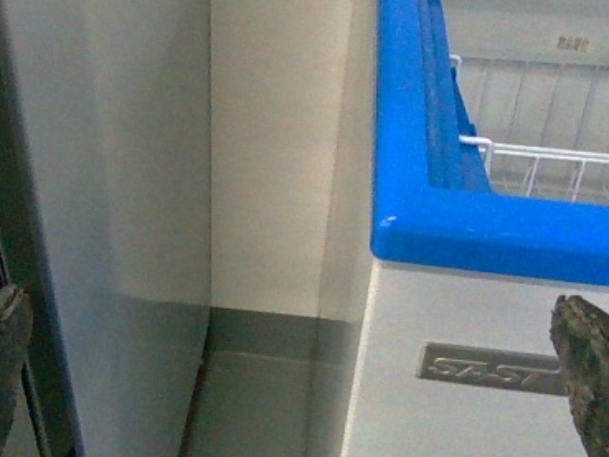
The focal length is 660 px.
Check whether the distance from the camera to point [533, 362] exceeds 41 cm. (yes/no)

no

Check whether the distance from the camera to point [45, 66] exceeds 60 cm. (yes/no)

no

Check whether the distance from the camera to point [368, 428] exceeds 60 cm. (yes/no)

no

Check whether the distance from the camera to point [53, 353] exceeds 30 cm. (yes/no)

yes

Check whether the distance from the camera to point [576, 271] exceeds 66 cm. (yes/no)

no

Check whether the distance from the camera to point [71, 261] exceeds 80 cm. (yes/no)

no

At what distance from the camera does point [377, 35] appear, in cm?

Estimated at 36.8 cm.

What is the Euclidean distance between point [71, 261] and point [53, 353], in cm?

Roughly 5.8 cm in a straight line.

